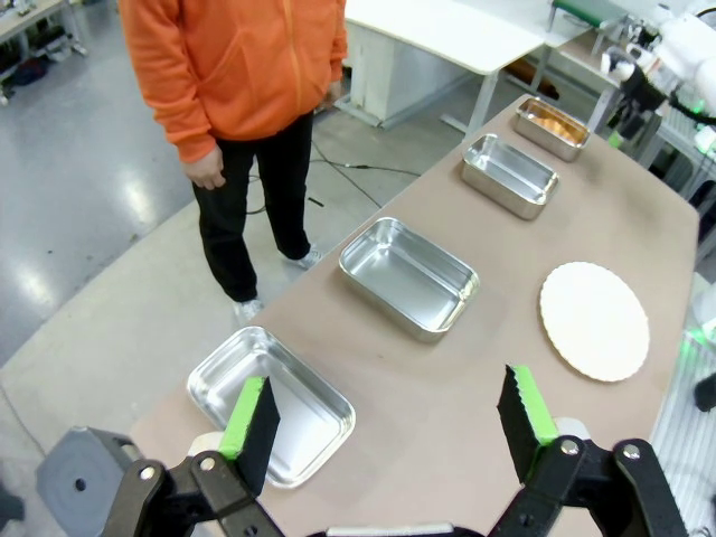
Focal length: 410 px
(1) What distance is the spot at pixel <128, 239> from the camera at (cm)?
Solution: Roughly 172.4 centimeters from the viewpoint.
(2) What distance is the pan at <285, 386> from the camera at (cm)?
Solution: About 50.4 centimeters.
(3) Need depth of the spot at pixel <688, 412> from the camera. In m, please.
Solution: That's 0.654 meters.
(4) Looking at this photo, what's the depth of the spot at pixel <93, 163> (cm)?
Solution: Around 199.9 centimeters.
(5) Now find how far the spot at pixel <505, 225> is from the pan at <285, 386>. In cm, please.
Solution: It's about 47.1 centimeters.
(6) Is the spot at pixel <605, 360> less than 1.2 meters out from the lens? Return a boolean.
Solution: true
